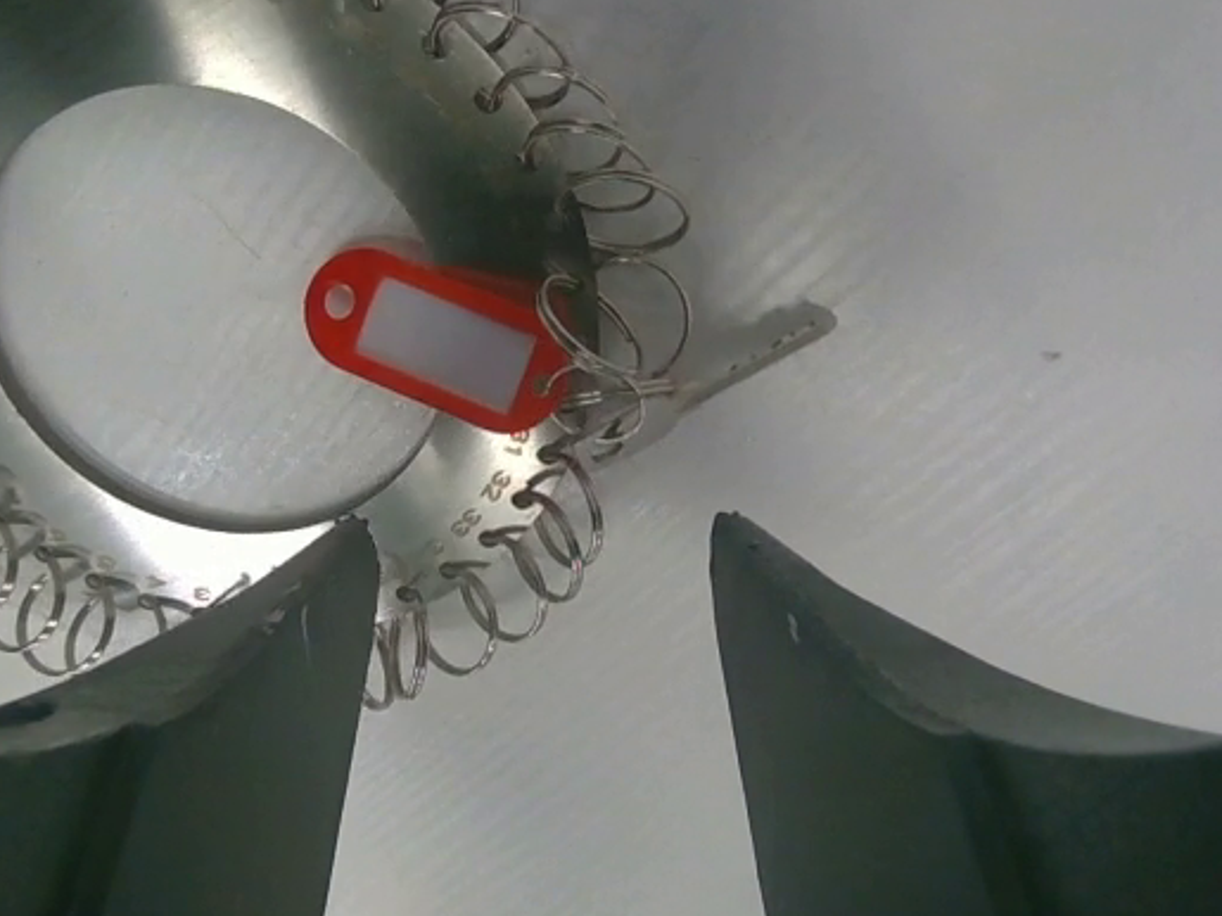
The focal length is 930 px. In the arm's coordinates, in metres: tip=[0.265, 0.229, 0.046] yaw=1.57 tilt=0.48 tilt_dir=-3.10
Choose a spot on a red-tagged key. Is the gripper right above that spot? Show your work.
Red-tagged key: pixel (456, 340)
Where the gripper would land: (547, 454)
Gap right in the picture ≈ -0.015 m
Gap up in the picture ≈ 0.025 m
Picture right, in the arm's axes = (cos(yaw), sin(yaw)) = (cos(1.57), sin(1.57)) = (0.001, 1.000)
Picture up, in the arm's axes = (-sin(yaw), cos(yaw)) = (-1.000, 0.001)
Move = gap right × picture right + gap up × picture up = -0.015 × (0.001, 1.000) + 0.025 × (-1.000, 0.001) = (-0.025, -0.015) m
New position = tip + move = (0.265, 0.229) + (-0.025, -0.015) = (0.240, 0.214) m
Length of the move = √((-0.025)² + (-0.015)²) = 0.029 m
Lined up (within 0.02 m)? 0.029 ≥ 0.02, so no
